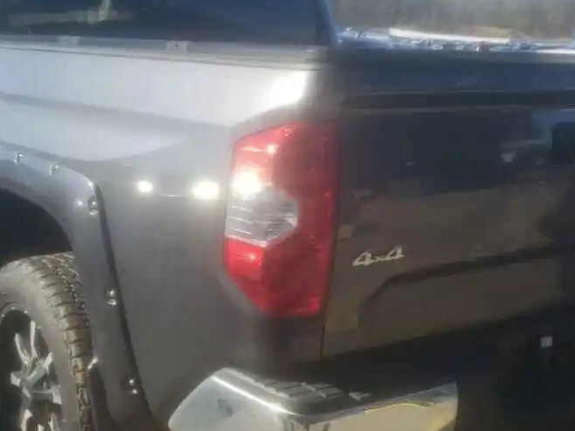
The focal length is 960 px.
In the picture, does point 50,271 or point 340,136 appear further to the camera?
point 50,271

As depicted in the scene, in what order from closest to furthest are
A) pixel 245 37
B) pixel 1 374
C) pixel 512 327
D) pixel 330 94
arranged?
pixel 330 94 → pixel 512 327 → pixel 1 374 → pixel 245 37

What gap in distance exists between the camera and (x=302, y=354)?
2310 millimetres

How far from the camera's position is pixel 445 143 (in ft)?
7.94

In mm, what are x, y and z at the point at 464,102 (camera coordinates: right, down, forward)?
(442, -285, 2437)

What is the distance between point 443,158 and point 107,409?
1.18m

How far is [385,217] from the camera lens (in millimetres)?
2328

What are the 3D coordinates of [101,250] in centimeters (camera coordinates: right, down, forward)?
(-51, 10, 261)

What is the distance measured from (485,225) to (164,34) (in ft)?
6.43

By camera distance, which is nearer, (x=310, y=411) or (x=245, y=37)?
(x=310, y=411)

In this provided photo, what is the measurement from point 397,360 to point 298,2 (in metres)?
2.39

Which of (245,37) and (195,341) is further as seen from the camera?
(245,37)

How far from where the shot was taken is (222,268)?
7.54 feet

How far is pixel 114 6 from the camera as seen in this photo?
13.1 feet

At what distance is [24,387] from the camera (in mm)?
3164

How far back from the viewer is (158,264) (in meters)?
2.46

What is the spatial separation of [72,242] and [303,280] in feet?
2.69

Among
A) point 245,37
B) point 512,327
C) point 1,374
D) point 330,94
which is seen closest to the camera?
point 330,94

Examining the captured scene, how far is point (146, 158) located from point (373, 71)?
650 millimetres

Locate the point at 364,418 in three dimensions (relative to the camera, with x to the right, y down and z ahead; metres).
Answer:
(0.18, 0.48, 2.29)

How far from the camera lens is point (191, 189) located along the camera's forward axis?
7.72 feet

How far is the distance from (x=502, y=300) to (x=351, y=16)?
3.55m

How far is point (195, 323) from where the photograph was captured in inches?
94.5
